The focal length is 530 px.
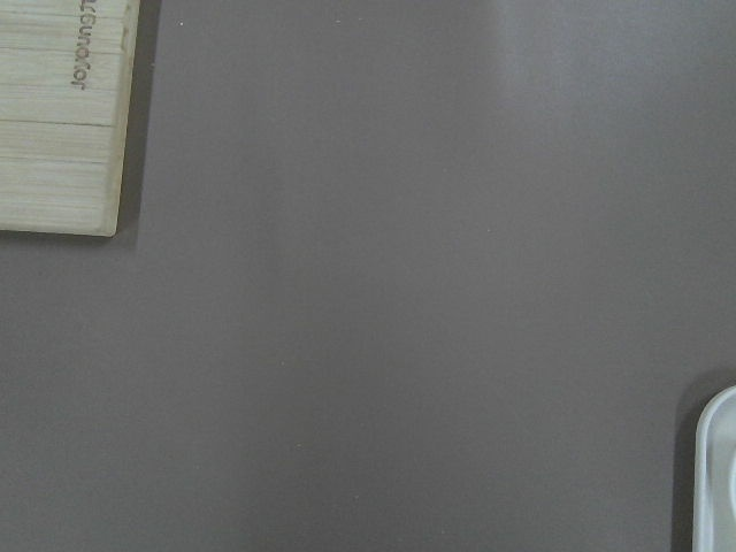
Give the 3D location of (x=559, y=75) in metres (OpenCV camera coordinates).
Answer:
(0.122, -0.129, 0.339)

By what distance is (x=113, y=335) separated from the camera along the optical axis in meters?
0.323

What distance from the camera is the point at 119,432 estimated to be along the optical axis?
0.318m

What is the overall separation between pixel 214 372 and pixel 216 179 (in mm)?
118

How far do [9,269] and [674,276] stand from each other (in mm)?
409

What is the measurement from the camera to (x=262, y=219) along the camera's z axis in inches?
12.97

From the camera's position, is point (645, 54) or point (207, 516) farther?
point (645, 54)

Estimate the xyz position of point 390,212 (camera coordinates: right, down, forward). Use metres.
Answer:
(0.014, -0.041, 0.331)

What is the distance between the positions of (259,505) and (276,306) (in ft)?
0.387

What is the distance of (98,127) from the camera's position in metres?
0.316

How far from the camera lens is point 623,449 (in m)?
0.322

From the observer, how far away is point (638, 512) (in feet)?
1.047

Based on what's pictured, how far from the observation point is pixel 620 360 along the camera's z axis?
1.069 feet

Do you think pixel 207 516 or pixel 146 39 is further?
pixel 146 39

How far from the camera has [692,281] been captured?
0.330m

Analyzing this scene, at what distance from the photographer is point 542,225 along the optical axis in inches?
13.05

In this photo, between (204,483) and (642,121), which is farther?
(642,121)

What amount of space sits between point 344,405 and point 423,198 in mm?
136

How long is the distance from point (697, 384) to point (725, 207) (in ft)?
0.368

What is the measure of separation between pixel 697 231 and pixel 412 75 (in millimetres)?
204

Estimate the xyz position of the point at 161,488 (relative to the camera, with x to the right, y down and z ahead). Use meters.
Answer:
(-0.122, 0.125, 0.316)
